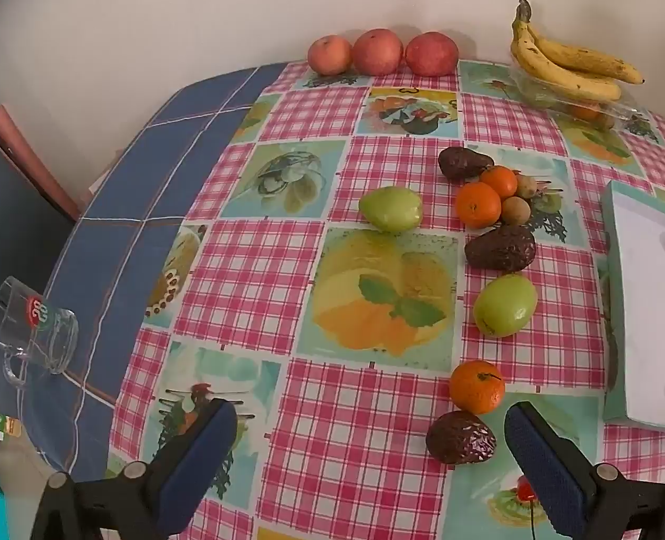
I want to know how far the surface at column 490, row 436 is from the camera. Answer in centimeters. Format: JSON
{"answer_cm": 16}
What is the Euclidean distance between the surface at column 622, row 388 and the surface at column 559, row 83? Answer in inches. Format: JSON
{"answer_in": 14}
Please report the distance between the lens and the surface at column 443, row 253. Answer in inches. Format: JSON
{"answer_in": 10}
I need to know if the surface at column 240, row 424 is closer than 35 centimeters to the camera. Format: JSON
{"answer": true}
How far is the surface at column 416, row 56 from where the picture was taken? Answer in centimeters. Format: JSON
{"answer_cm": 38}
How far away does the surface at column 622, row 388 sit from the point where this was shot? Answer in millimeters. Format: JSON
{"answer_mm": 141}
